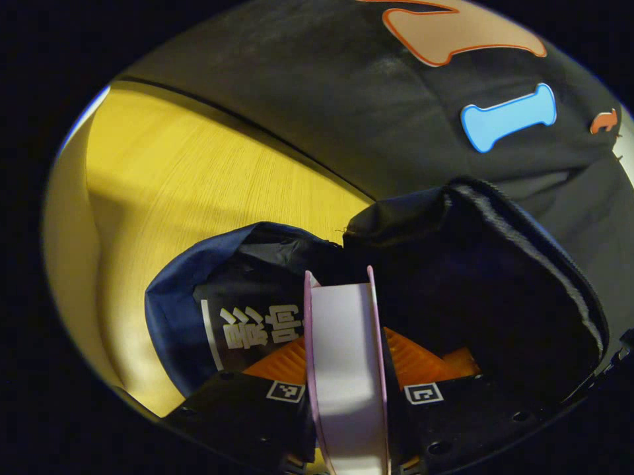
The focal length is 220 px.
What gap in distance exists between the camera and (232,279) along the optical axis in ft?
0.731

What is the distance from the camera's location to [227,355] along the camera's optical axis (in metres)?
0.174

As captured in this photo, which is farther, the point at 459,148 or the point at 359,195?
the point at 359,195

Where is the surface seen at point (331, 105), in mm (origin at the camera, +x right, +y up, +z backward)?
(11, 229, -266)

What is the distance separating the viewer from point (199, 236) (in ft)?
0.771

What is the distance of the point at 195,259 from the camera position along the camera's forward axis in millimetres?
176

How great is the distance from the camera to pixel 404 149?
13.45 inches

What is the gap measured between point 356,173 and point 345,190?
7.8cm

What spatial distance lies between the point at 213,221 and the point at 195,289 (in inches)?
4.24

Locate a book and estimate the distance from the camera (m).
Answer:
(345,369), 0.082 m

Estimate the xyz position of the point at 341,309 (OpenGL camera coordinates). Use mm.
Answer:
(11, -42, -102)

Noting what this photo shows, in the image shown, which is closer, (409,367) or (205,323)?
(409,367)

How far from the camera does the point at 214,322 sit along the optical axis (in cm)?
18.7

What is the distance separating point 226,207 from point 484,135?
46.0 cm

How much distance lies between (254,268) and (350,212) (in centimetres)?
32.0

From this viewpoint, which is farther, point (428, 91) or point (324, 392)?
point (428, 91)

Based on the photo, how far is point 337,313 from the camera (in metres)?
0.101

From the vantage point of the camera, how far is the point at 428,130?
283mm
